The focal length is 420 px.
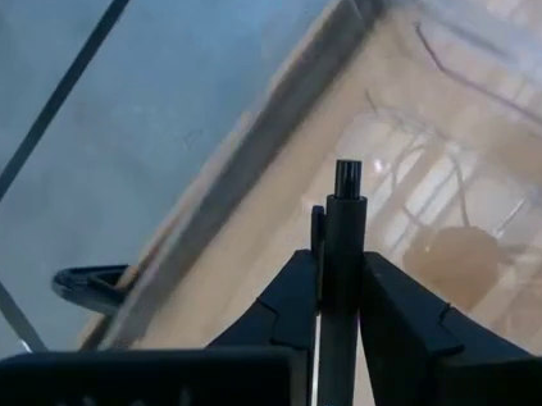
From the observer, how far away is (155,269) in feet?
0.941

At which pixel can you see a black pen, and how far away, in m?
[340, 263], 0.098 m

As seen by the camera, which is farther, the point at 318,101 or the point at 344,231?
the point at 318,101

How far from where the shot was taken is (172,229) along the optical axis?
279 millimetres

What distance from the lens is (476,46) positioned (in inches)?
8.81

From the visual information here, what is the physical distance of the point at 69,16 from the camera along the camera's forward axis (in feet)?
5.367

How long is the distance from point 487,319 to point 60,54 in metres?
1.800

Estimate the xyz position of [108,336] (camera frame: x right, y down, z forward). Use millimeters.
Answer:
(-111, 91, 294)

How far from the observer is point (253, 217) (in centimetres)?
27.2

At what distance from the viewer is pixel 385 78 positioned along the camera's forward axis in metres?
0.243

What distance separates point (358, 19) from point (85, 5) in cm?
167.2

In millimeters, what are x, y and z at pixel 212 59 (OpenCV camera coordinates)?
(-184, -455, 1333)

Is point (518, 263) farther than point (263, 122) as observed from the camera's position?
No

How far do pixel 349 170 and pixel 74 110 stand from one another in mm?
1667

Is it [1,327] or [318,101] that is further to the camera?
[1,327]

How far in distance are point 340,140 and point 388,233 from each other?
6.4cm

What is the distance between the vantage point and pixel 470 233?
216 mm

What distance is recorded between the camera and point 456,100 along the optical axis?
0.225 metres
